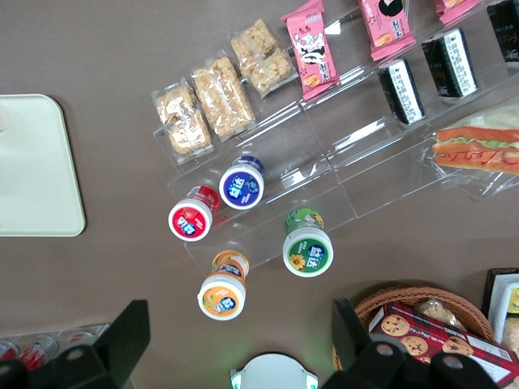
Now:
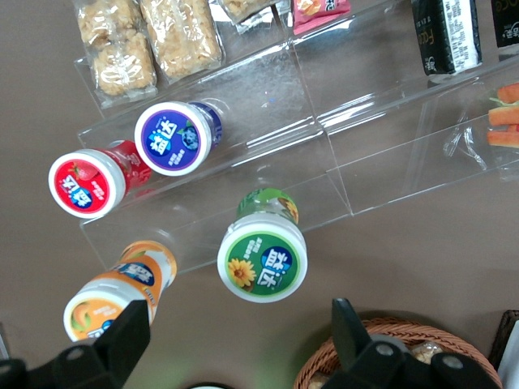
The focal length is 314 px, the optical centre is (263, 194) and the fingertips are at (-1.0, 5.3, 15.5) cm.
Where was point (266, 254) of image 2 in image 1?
[309, 249]
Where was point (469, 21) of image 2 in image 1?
[412, 94]
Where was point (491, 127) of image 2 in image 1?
[436, 154]
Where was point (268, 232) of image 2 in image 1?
[309, 238]
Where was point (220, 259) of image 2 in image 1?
[285, 255]
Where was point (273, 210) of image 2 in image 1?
[309, 224]
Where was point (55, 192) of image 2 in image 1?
[173, 228]
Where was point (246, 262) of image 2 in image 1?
[299, 255]
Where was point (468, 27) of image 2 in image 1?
[412, 97]
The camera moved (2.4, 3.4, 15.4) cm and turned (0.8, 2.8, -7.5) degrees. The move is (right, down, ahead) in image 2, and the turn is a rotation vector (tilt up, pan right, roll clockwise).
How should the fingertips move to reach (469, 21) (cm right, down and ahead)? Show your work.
Same point in image 1: (412, 94)
Lens distortion: small
With the camera's turn undone = (412, 94) rotated by (-0.8, -2.8, 7.5) degrees = (404, 120)
Disparity in y = 120 - 21 = 99 px
Pixels from centre = 120 - 194 = -74 px
Depth = (focal length * move down - pixels from centre * move ahead) / disparity = (314 * 3.4 - (-74) * 15.4) / 99 = (1067.6 - (-1139.6)) / 99 = 2207.2 / 99 = 22.3 cm
Right of the camera: about 14.8 cm
Down from the camera: about -12.5 cm
From the fingertips = (right, down, depth) - fingertips = (14.8, -12.5, 22.3) - (-1.0, 5.3, 15.5) = (15.8, -17.8, 6.8) cm
Would the fingertips close on that exact spot? no
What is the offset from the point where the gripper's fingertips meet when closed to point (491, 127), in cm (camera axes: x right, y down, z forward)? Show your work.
Same point in image 1: (436, 154)
Lens distortion: small
With the camera's turn undone = (436, 154) rotated by (-0.8, -2.8, 7.5) degrees = (420, 181)
Disparity in x = 420 - 491 = -71 px
Pixels from centre = 420 - 263 = 157 px
Depth = (focal length * move right - pixels from centre * move ahead) / disparity = (314 * 2.4 - 157 * 15.4) / (-71) = (753.6 - 2417.8) / (-71) = -1664.2 / (-71) = 23.4 cm
Right of the camera: about 17.3 cm
Down from the camera: about -5.1 cm
From the fingertips = (right, down, depth) - fingertips = (17.3, -5.1, 23.4) - (-1.0, 5.3, 15.5) = (18.3, -10.4, 7.9) cm
Would the fingertips close on that exact spot? no
